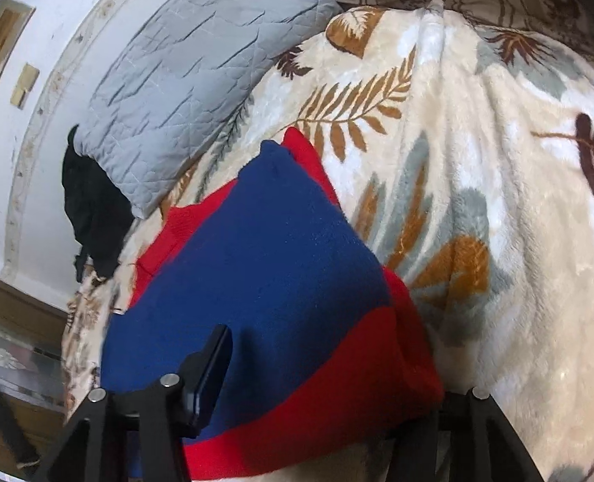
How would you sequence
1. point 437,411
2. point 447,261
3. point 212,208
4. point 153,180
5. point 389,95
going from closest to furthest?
point 437,411, point 447,261, point 389,95, point 212,208, point 153,180

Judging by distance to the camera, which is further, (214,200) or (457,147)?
(214,200)

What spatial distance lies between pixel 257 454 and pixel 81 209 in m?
0.752

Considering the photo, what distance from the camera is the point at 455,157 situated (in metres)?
0.106

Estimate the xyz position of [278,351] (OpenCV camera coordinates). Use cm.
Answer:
(-0.9, 5.5, 12.2)

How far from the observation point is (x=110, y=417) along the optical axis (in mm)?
52

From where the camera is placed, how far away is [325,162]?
20.1 centimetres

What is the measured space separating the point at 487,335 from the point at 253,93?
1.388 feet

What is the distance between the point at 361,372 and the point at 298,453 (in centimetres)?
5.0

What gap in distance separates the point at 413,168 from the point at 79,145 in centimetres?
67.9

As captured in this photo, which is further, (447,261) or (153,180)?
(153,180)

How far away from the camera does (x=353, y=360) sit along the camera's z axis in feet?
0.309

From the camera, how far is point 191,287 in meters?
0.210

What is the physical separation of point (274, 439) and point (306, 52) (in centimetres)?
43.1

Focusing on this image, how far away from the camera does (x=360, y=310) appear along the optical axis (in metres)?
0.106

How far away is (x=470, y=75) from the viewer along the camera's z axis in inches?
4.97

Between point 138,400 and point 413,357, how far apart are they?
0.328 ft

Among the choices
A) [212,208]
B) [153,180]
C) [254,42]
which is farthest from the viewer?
[153,180]

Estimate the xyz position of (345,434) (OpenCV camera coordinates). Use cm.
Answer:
(2.0, 7.4, 7.9)

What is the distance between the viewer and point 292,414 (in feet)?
0.321

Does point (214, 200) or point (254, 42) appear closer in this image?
point (214, 200)

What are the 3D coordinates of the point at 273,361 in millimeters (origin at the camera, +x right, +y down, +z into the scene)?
(-12, 61, 120)

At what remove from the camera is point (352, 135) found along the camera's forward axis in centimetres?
19.4
